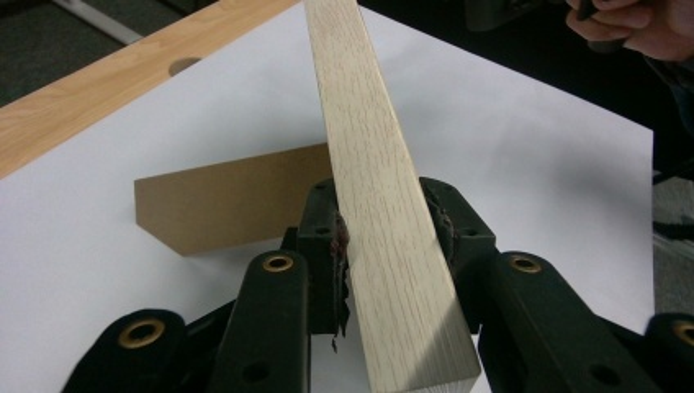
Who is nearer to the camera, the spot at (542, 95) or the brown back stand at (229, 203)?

brown back stand at (229, 203)

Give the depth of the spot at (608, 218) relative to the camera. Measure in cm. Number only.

35.0

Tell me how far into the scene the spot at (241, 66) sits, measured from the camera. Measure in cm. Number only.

40.0

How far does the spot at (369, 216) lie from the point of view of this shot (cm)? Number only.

9.2

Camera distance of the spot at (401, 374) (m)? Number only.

0.071

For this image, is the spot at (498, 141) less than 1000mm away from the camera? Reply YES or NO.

YES

